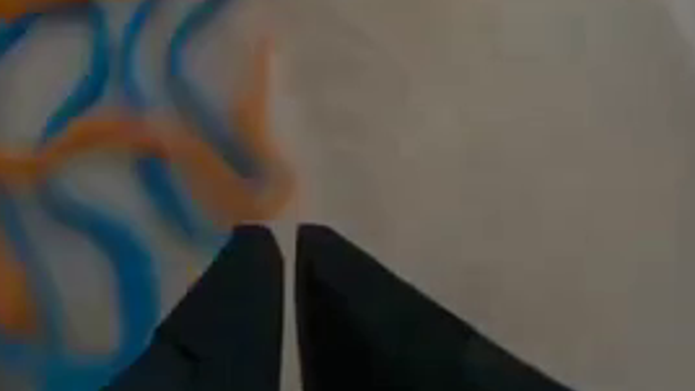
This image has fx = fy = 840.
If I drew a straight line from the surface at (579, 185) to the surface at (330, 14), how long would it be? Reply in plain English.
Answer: I get 2.3 inches.
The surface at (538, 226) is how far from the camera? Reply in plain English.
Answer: 6.6 inches, roughly.
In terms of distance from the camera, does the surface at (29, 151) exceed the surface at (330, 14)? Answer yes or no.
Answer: No.
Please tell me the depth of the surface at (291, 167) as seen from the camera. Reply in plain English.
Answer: 6.0 inches.
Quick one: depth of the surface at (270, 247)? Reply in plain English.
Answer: I'd estimate 3.9 inches.
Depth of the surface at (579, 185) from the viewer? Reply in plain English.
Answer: I'd say 6.7 inches.
